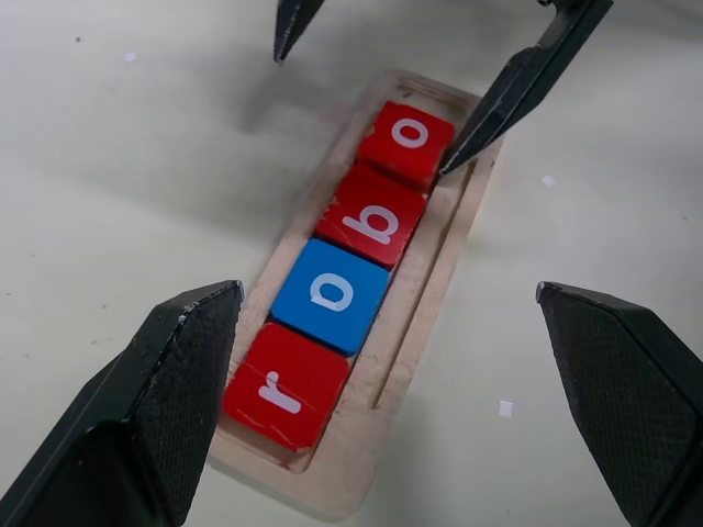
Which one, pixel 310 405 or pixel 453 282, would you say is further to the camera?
pixel 453 282

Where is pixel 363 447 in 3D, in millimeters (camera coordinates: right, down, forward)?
(3, 55, 130)

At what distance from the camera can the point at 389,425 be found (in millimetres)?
133

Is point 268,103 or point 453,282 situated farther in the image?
point 268,103

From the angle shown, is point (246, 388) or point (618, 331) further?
point (246, 388)

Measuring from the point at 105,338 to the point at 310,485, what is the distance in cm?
7.8

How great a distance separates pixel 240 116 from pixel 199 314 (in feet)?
0.38

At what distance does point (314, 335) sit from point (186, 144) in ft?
0.30

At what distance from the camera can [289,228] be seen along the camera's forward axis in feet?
0.51

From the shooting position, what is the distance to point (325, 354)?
0.13 meters

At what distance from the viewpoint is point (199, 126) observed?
168 mm

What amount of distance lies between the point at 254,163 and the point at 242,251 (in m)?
0.04

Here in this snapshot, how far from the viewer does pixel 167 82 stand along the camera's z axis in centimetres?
17.4

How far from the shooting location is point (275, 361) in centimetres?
13.2

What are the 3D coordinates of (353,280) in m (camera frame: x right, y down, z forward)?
(0.000, 0.005, 0.144)

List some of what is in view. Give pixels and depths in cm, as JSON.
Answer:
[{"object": "wooden tray", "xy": [428, 309], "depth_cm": 14.9}]

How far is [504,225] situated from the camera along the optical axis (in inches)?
6.51

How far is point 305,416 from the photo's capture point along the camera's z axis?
0.13 meters
